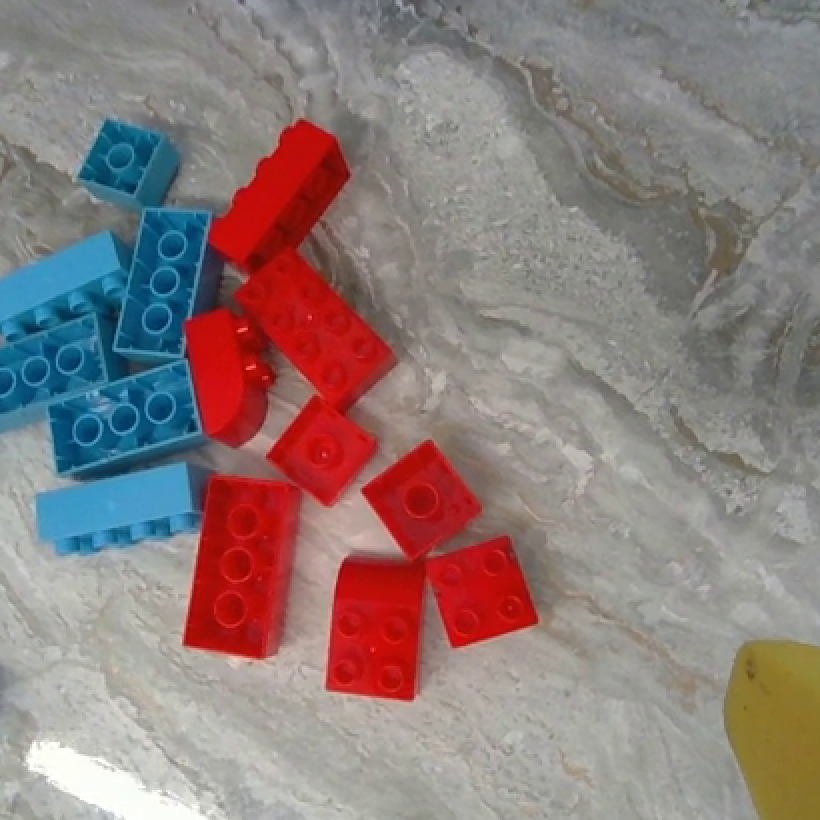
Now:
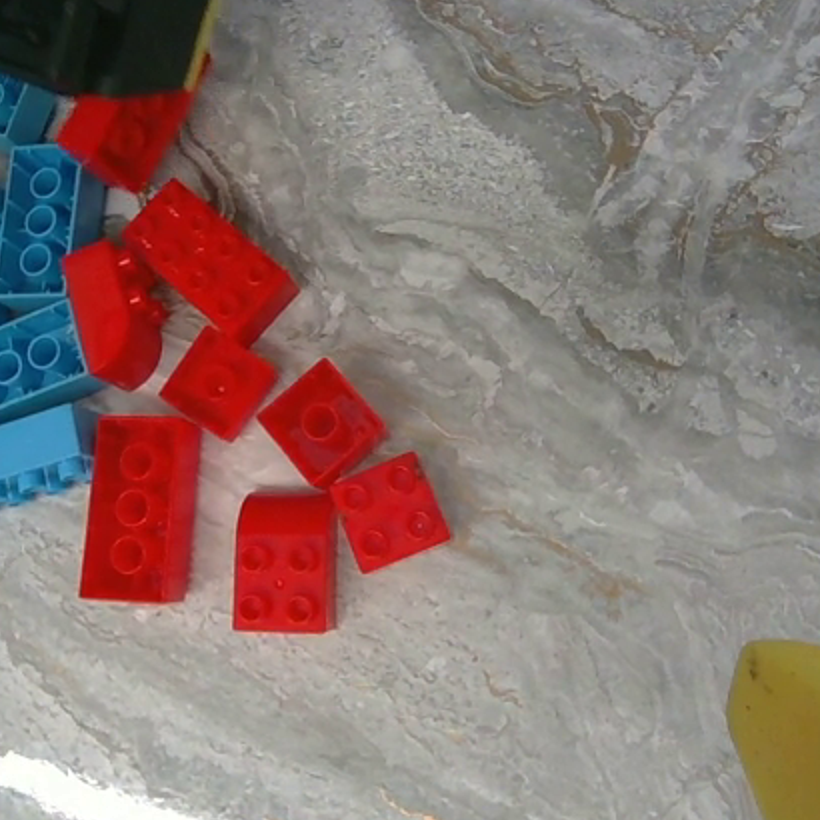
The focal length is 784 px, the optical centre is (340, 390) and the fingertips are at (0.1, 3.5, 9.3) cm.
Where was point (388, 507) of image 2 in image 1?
[481, 587]
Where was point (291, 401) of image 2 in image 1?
[394, 476]
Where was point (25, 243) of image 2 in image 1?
[148, 300]
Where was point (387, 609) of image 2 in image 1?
[469, 679]
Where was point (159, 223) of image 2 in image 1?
[272, 288]
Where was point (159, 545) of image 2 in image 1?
[259, 601]
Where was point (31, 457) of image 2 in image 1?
[146, 509]
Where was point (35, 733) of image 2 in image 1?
[127, 763]
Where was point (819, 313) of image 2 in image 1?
out of view
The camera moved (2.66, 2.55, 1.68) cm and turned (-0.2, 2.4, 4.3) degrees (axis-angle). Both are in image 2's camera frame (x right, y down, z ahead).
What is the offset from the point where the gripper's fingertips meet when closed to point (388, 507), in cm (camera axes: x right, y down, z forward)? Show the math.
In image 1: (481, 587)
Lens distortion: small
Without the rotation = (481, 587) rotated by (0.2, -2.4, -4.3) degrees = (461, 573)
Shift in x = 461 - 388 = 73 px
Pixels from centre = 461 - 340 = 121 px
Depth = (focal length * move right - pixels from centre * move ahead) / shift = (784 * 2.66 - 121 * 1.68) / 73 = (2085.44 - 203.28) / 73 = 1882.16 / 73 = 25.8 cm
Right of the camera = (x - centre x) * depth / focal length = (388 - 340) * 25.8 / 784 = 1.6 cm
Down from the camera = (y - centre y) * depth / focal length = (507 - 390) * 25.8 / 784 = 3.9 cm
From the fingertips = (right, down, depth) - fingertips = (1.6, 3.9, 25.8) - (0.1, 3.5, 9.3) = (1.5, 0.4, 16.5) cm
Would closing now pinch that exact spot? no
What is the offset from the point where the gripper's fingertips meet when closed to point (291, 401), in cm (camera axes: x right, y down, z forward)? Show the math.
In image 1: (394, 476)
Lens distortion: small
Without the rotation = (394, 476) rotated by (0.2, -2.4, -4.3) degrees = (367, 470)
Shift in x = 367 - 291 = 76 px
Pixels from centre = 367 - 340 = 27 px
Depth = (focal length * move right - pixels from centre * move ahead) / shift = (784 * 2.66 - 27 * 1.68) / 76 = (2085.44 - 45.36) / 76 = 2040.08 / 76 = 26.8 cm
Right of the camera = (x - centre x) * depth / focal length = (291 - 340) * 26.8 / 784 = -1.7 cm
Down from the camera = (y - centre y) * depth / focal length = (401 - 390) * 26.8 / 784 = 0.4 cm
From the fingertips = (right, down, depth) - fingertips = (-1.7, 0.4, 26.8) - (0.1, 3.5, 9.3) = (-1.8, -3.1, 17.5) cm
Would closing now pinch that exact spot? no
